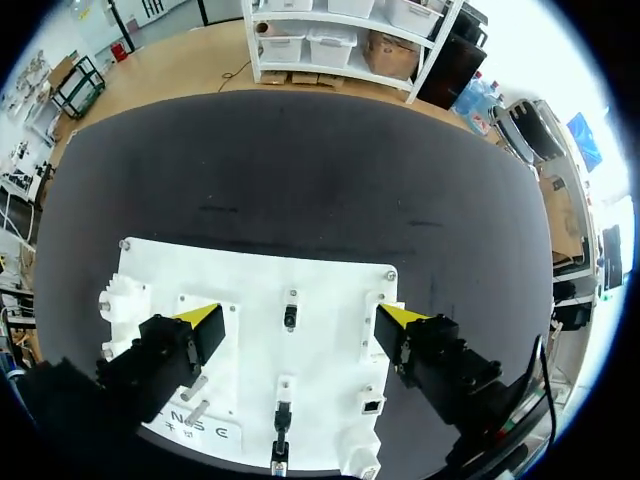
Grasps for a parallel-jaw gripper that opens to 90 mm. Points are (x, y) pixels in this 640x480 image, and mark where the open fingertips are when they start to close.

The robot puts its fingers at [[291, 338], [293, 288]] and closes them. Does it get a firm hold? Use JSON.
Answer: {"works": true}

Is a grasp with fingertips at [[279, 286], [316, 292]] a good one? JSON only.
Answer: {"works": false, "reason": "misses"}

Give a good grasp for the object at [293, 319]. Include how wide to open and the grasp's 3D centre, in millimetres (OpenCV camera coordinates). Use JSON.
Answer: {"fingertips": [[271, 312], [310, 314]], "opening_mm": 32, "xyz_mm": [-14, 65, 164]}

